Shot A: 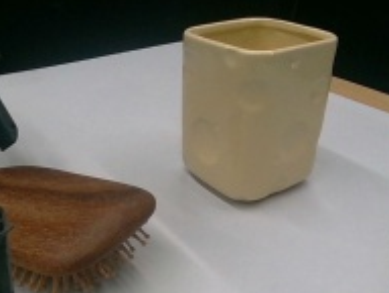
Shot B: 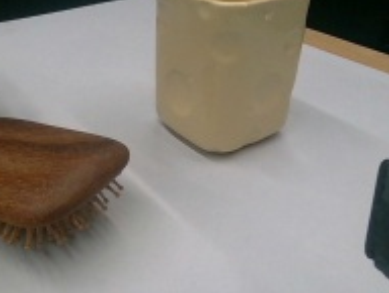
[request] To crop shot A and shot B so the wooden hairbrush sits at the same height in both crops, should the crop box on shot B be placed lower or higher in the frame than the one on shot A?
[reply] higher
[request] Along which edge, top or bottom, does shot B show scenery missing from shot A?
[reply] bottom
